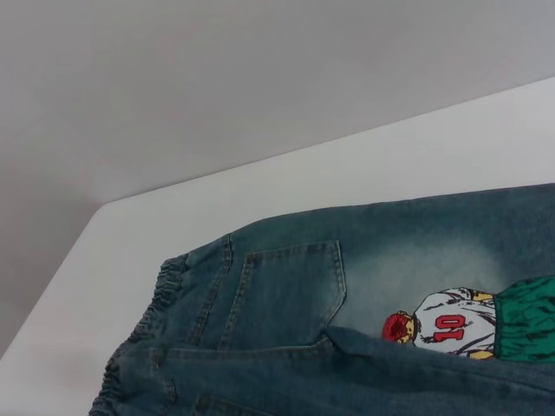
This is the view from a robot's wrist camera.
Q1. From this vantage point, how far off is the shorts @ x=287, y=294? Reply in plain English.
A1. That's 48.4 centimetres.

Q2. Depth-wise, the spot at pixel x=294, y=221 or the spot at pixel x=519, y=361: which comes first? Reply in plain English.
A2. The spot at pixel x=519, y=361 is closer to the camera.

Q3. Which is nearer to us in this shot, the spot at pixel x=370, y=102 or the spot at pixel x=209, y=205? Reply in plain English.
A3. It looks like the spot at pixel x=370, y=102 is nearer.

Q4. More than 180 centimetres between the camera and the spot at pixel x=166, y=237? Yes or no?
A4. no

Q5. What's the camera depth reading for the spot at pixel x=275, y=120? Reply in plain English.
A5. About 61.8 centimetres.

